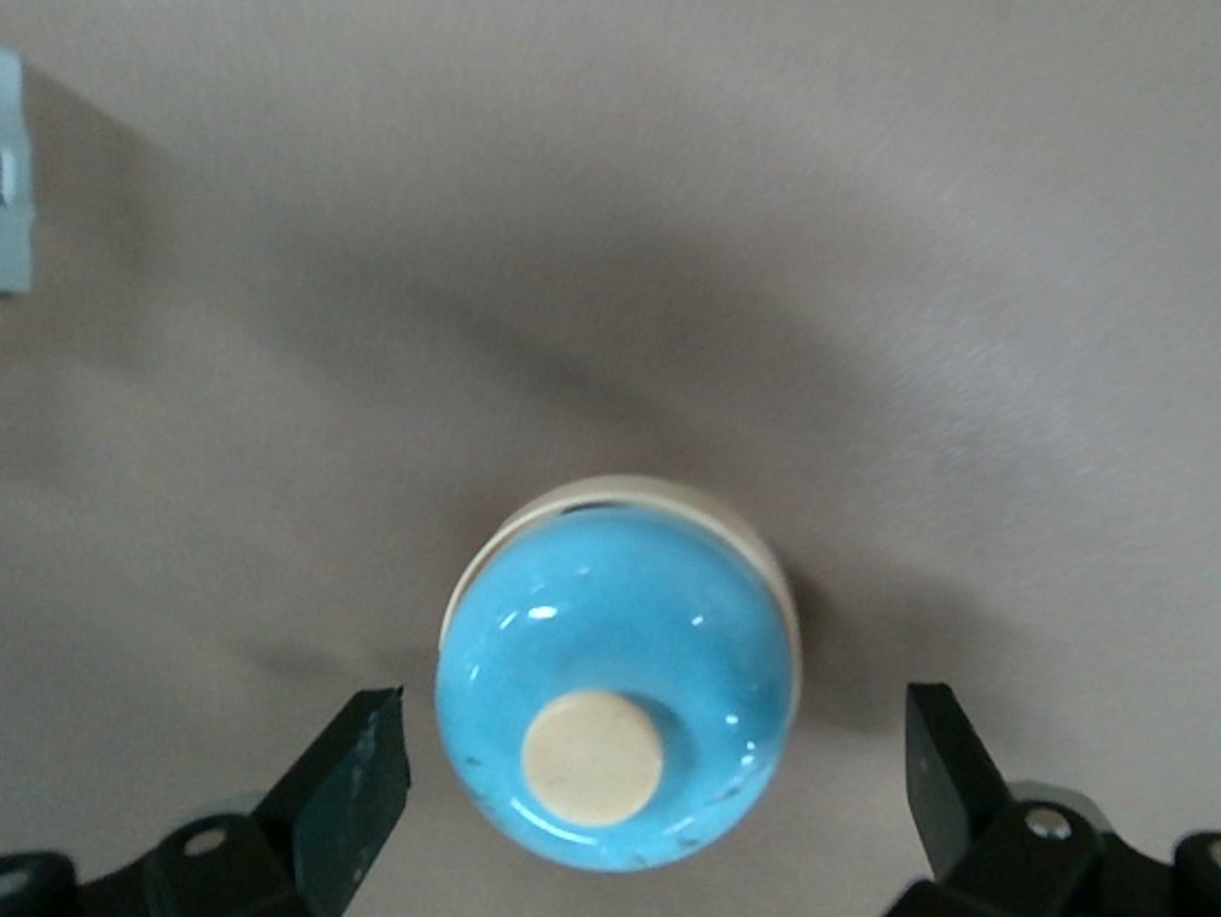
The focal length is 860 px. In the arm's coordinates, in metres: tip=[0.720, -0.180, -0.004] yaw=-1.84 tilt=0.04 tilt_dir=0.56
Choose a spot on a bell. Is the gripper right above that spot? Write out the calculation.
Bell: at (618, 675)
Going straight down, the gripper lands at: (654, 701)
Offset right in the image ≈ -0.002 m
Offset up in the image ≈ 0.021 m
Image right, in the arm's axes = (cos(yaw), sin(yaw)) = (cos(-1.84), sin(-1.84)) = (-0.266, -0.964)
Image up, in the arm's axes = (-sin(yaw), cos(yaw)) = (0.964, -0.266)
Move = offset right × image right + offset up × image up = -0.002 × (-0.266, -0.964) + 0.021 × (0.964, -0.266) = (0.021, -0.004) m
Target = tip + move = (0.720, -0.180) + (0.021, -0.004) = (0.741, -0.184) m
Length of the move = √(0.021² + (-0.004)²) = 0.021 m
Lined up (within 0.02 m)? 0.021 ≥ 0.02, so no
